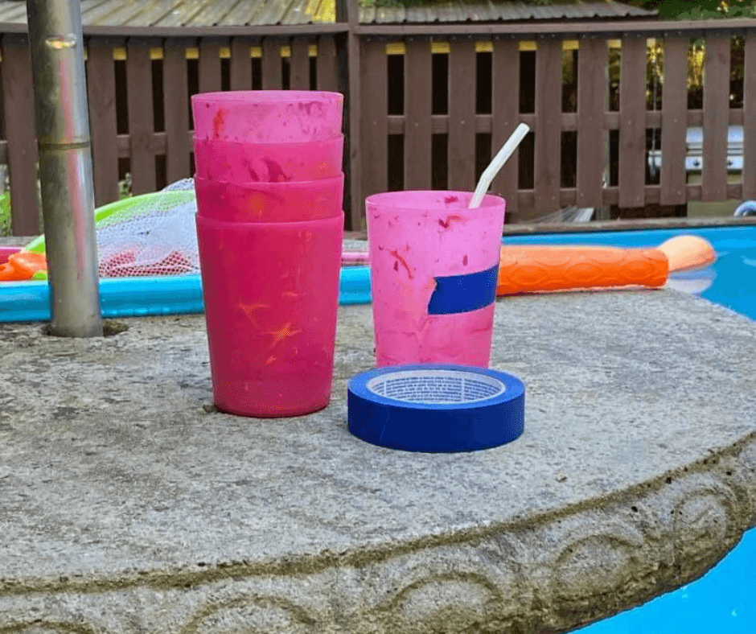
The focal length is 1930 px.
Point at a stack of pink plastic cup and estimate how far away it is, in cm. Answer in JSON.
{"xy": [269, 244], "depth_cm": 120.5}
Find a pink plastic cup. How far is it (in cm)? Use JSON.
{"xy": [270, 313], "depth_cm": 121.9}
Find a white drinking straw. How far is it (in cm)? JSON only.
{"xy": [497, 165], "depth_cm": 126.3}
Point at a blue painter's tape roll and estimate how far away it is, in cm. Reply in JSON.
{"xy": [435, 408], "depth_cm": 118.3}
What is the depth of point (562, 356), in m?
1.441
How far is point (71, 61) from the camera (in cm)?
143.1
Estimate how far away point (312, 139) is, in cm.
120.1
